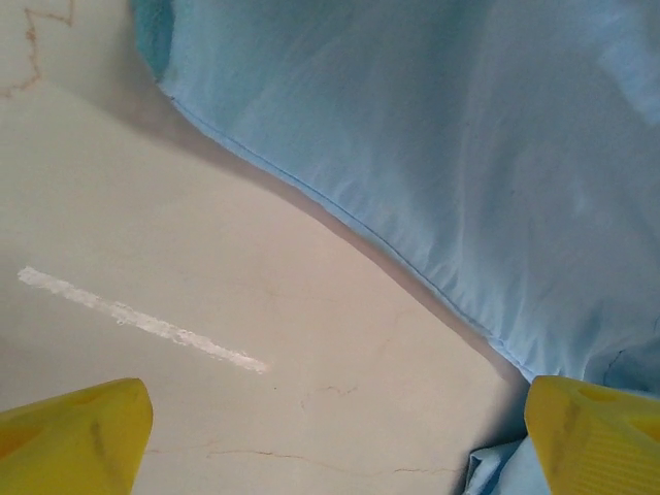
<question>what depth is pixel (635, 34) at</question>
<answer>roughly 9.3 inches</answer>
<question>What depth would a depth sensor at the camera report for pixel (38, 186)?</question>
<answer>roughly 5.2 inches</answer>
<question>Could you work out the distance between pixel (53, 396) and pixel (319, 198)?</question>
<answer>roughly 5.3 inches</answer>
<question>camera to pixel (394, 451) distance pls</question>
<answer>roughly 11.4 inches</answer>
